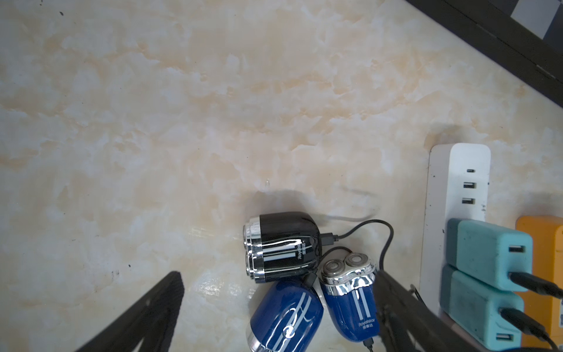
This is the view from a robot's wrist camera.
Measured side to side, is the black glossy electric shaver at 283,247 larger than 200 millimeters? (yes/no)
no

How far away does the blue glossy electric shaver at 351,292 sit from the point where this was shot?
171 millimeters

At what distance from the camera does the black glossy electric shaver at 283,247 appear?
169 millimeters

